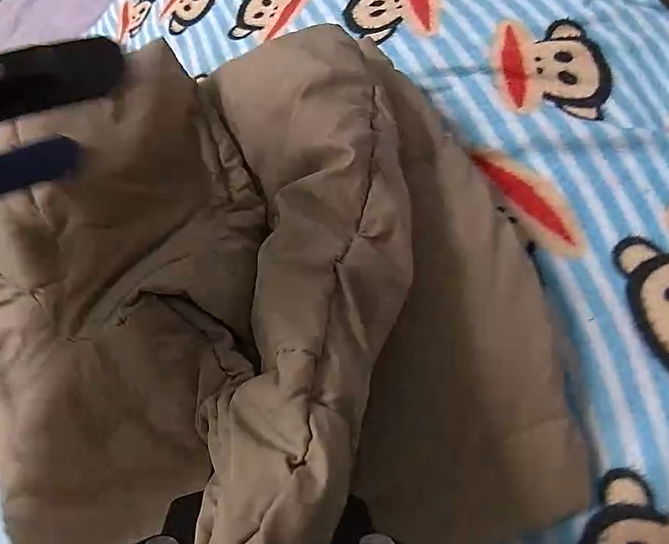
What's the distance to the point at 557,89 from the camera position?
21.7 cm

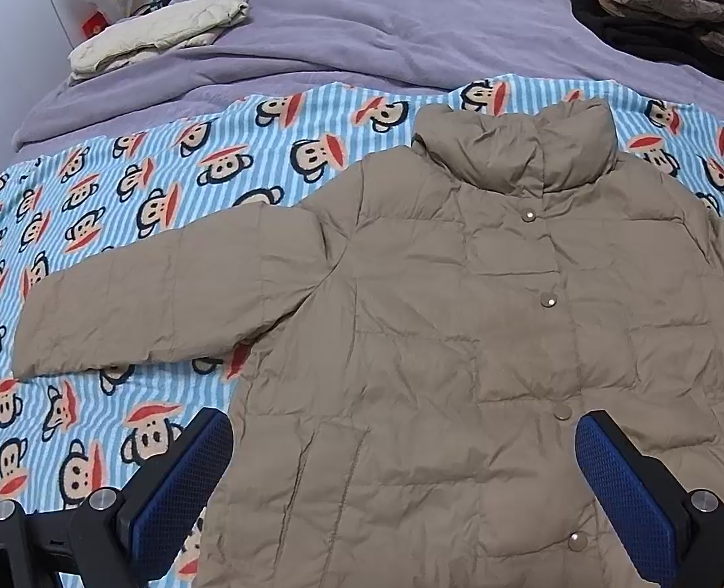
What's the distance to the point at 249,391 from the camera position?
33.8 cm

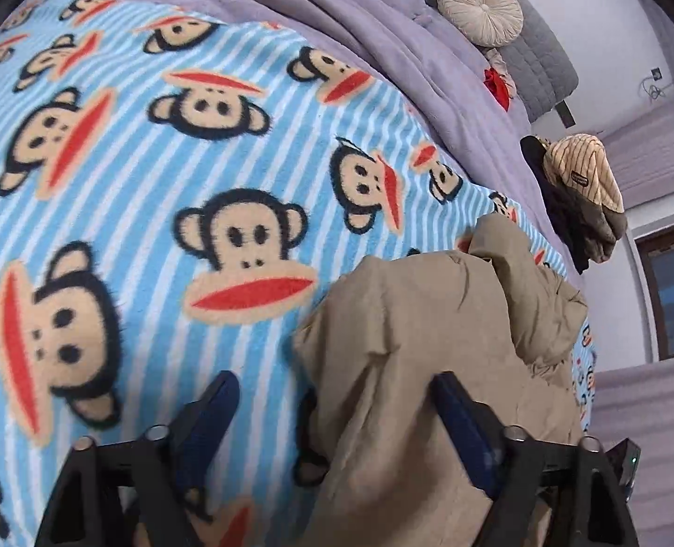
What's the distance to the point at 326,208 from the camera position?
18.5 cm

